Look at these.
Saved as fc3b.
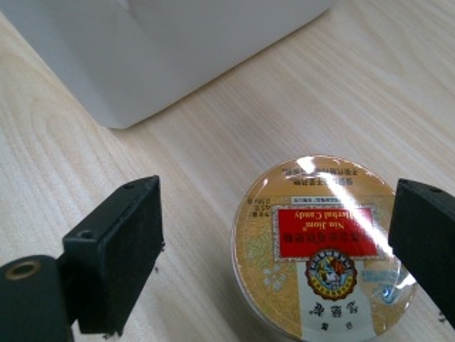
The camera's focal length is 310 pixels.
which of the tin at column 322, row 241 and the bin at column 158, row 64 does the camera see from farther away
the bin
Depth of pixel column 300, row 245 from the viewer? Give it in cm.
11 centimeters
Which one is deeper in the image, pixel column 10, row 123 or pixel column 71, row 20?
pixel column 10, row 123
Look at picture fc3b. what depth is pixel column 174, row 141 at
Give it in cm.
16 centimeters
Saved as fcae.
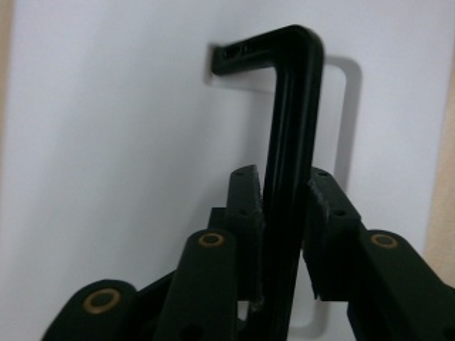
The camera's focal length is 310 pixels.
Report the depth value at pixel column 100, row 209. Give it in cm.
13 centimeters
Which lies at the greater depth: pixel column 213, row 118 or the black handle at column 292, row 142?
pixel column 213, row 118
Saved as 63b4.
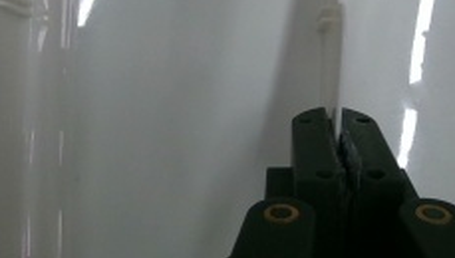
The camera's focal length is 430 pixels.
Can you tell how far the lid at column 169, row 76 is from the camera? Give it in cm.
14 centimeters
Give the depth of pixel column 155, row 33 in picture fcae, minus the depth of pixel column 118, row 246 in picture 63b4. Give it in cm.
-3 centimeters
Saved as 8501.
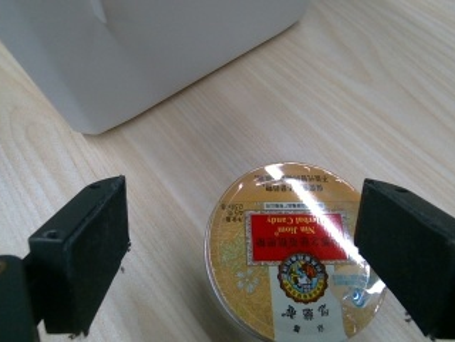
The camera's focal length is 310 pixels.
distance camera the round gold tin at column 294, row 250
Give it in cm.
12 centimeters
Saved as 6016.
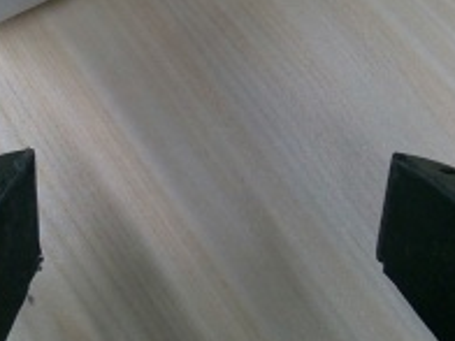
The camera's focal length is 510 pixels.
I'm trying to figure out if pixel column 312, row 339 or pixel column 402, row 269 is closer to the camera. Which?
pixel column 402, row 269
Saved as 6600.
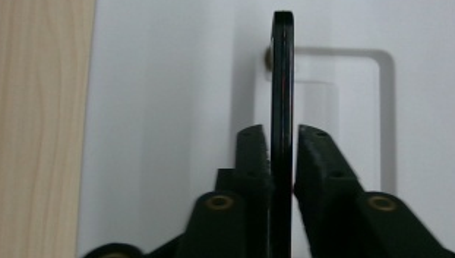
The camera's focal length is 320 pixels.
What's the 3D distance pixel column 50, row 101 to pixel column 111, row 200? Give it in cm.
22 centimeters
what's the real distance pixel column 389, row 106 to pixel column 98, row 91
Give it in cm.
13 centimeters
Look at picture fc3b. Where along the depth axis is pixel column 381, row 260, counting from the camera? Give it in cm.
11 centimeters
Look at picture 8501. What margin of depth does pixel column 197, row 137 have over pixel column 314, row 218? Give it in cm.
4 centimeters
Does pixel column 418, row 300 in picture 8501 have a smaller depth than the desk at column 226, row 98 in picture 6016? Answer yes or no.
yes
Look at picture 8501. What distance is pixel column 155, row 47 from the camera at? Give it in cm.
13 centimeters
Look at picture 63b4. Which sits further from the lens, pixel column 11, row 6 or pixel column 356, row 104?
pixel column 356, row 104
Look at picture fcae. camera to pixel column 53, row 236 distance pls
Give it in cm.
13 centimeters
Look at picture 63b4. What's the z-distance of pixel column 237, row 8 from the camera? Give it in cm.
14 centimeters
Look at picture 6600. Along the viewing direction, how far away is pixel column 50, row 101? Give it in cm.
31 centimeters
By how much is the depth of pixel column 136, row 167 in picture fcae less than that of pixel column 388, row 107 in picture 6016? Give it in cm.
2 centimeters
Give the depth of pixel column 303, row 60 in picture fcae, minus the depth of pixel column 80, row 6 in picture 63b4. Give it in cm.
-6 centimeters
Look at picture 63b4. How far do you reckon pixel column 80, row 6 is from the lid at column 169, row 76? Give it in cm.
3 centimeters
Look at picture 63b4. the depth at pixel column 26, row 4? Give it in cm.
12 centimeters
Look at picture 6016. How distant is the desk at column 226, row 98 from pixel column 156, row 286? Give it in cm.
5 centimeters
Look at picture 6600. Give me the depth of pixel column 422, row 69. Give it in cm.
14 centimeters
